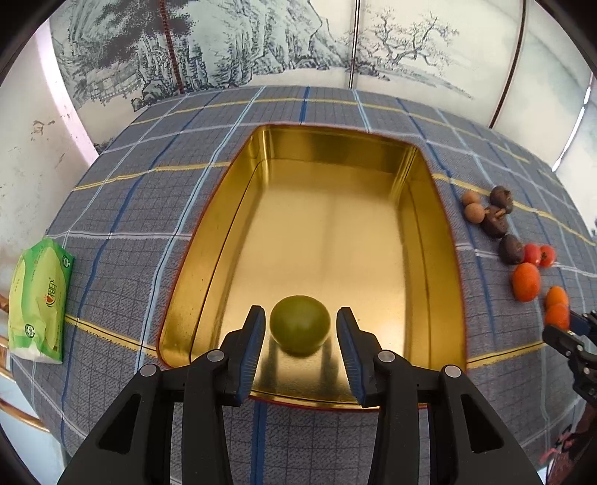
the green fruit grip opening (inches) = 1.5
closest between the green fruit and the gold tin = green fruit
